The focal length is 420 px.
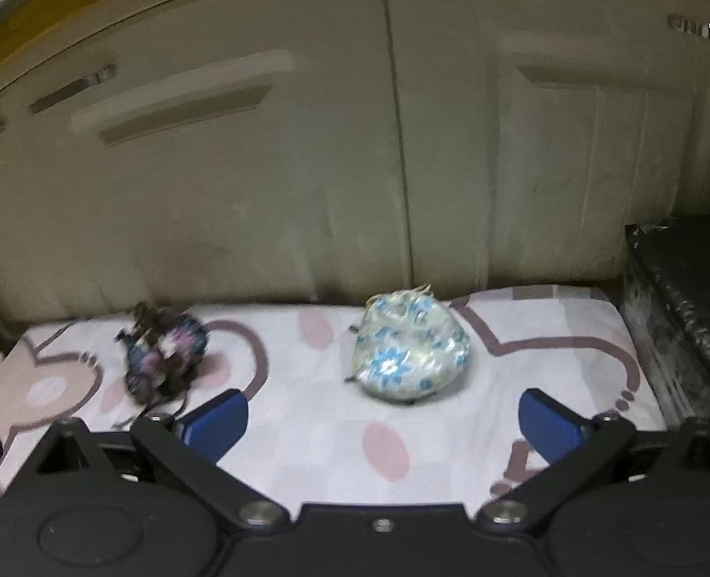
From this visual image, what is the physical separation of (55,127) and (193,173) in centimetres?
15.3

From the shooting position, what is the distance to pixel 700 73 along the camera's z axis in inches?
8.38

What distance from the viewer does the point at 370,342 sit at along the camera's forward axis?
0.312 m

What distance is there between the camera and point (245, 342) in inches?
14.18

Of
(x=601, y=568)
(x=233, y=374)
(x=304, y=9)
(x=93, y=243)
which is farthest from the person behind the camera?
(x=93, y=243)

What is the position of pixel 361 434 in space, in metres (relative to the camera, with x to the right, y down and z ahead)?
(0.003, 0.100, 0.275)

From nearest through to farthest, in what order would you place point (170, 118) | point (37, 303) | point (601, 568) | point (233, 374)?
point (601, 568) < point (170, 118) < point (233, 374) < point (37, 303)

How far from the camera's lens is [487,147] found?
0.940ft

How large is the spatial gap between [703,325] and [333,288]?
0.307 meters

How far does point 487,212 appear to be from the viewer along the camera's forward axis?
322 mm

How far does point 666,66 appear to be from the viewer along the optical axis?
21.8 cm

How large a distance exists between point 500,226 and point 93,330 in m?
0.437

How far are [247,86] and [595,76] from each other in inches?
9.92

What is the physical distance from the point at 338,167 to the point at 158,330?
0.198 m

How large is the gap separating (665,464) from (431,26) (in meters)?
0.272

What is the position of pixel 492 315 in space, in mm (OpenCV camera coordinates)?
(115, 23, 339)

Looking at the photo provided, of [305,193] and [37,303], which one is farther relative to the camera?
[37,303]

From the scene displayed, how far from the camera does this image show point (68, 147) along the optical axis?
302mm

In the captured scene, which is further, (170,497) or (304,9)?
(304,9)

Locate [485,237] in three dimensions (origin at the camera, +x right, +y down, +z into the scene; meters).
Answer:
(0.108, -0.043, 0.337)

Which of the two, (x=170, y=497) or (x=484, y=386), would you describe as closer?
(x=170, y=497)

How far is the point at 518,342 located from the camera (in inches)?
12.33

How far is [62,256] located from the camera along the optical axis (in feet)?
1.265
